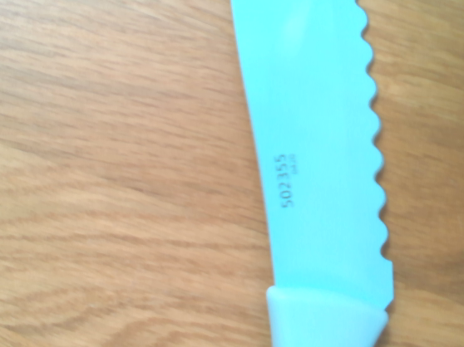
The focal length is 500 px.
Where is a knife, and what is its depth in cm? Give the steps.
Location: (300, 21)
Edge pixels: (257, 155), (372, 141)
Apparent size = sqrt((372 - 257)**2 + (155 - 141)**2) = 116 px
Physical size ~ 3.4 cm
Depth = focal length * physical size / apparent size = 500 * 3.4 / 116 = 14.7 cm
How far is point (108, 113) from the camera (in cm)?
15.0
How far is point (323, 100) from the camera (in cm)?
14.7
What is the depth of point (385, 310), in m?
0.14
